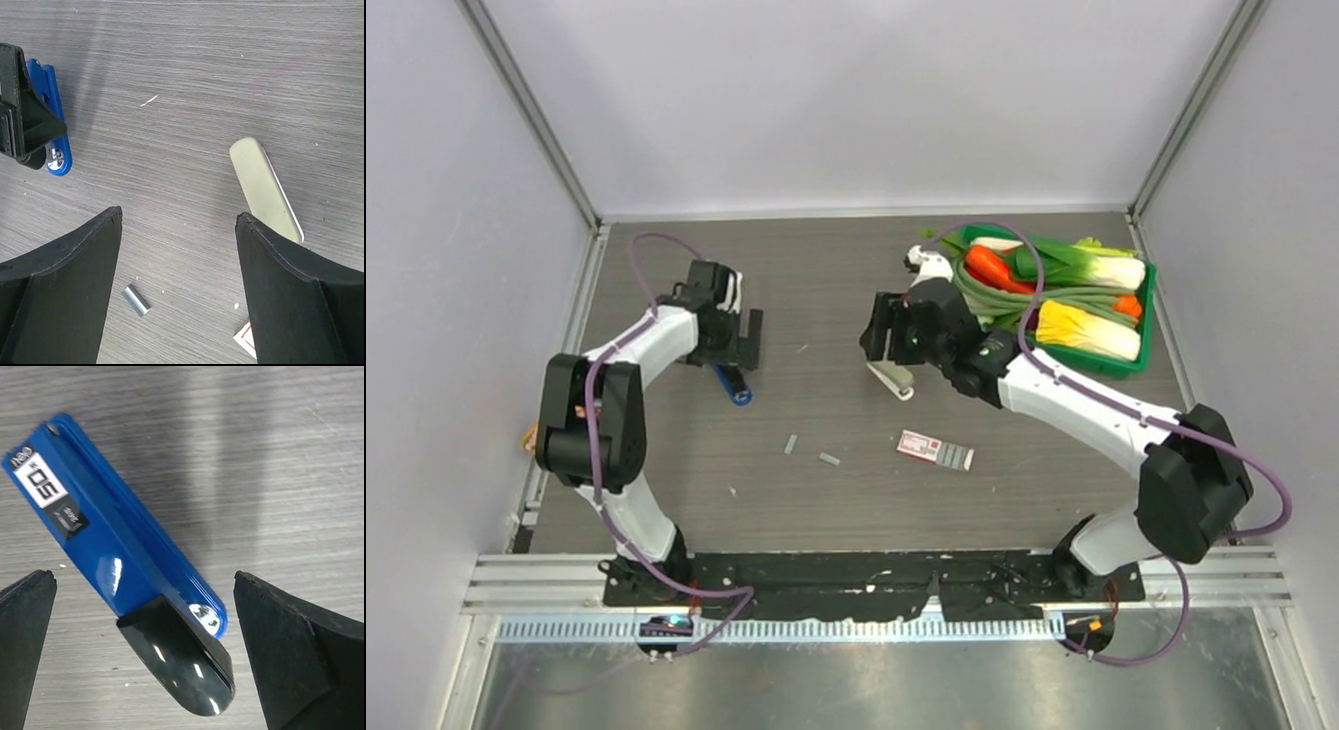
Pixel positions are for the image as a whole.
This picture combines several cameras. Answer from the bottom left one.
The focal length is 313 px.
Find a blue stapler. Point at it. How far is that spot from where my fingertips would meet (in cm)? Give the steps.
Where the fingertips would meet: pixel (143, 579), depth ≈ 14.9 cm
Blue stapler: pixel (110, 535), depth ≈ 12.3 cm
Forward = object depth - fingertip depth = 12.3 - 14.9 = -2.6 cm
Right of the fingertips ≈ -1.2 cm
Down from the fingertips ≈ -2.0 cm
Distance = sqrt(forward^2 + right^2 + down^2) = sqrt((-2.6)^2 + (-1.2)^2 + (-2.0)^2) = 3.5 cm
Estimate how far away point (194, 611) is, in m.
0.176
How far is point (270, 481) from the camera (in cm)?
15.5
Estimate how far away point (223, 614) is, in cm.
18.0
